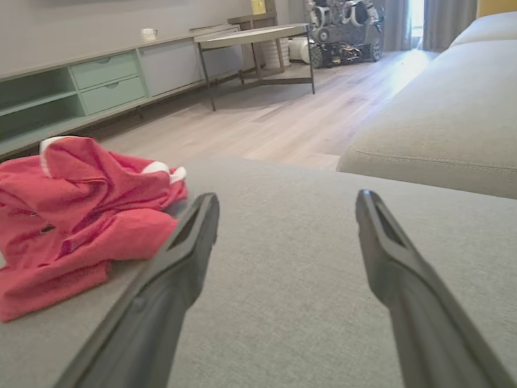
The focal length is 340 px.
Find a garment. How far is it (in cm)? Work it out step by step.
Position in the image: (74, 200)
Edge pixels: (48, 139), (106, 279)
Size in the image = √((106 - 48)² + (279 - 139)²) = 152 px
True size ≈ 15.1 cm
Distance = focal length · true size / size in the image = 340 · 15.1 / 152 = 33.8 cm
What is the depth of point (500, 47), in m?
1.140
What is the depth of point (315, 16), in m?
3.530
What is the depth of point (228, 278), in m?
0.299
